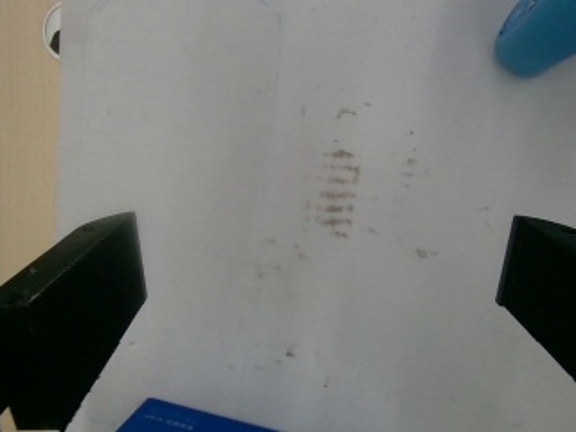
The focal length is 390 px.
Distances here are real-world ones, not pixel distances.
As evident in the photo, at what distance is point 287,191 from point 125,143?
15.4 cm

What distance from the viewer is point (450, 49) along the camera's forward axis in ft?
0.978

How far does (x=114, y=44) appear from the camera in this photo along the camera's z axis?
340 mm

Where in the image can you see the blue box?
(188,420)

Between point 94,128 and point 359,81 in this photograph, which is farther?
point 94,128

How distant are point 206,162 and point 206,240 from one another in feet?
0.225

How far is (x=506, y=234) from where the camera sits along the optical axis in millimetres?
308

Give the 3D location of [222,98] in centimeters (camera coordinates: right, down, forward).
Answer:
(-5.6, -10.0, 33.1)

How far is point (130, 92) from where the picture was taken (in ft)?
1.126

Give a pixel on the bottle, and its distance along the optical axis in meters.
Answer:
(560,31), 0.213 meters

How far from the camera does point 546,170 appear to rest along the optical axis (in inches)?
11.74

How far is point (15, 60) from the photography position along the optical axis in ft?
1.248

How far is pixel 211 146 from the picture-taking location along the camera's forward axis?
337 mm

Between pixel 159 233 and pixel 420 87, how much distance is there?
0.254 m

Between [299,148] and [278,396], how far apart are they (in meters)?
0.225

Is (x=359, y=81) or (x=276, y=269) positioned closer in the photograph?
(x=359, y=81)

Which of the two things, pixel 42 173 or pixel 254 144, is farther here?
pixel 42 173

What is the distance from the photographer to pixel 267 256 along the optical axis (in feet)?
1.120

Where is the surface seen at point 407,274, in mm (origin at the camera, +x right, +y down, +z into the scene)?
(98, 48, 324)
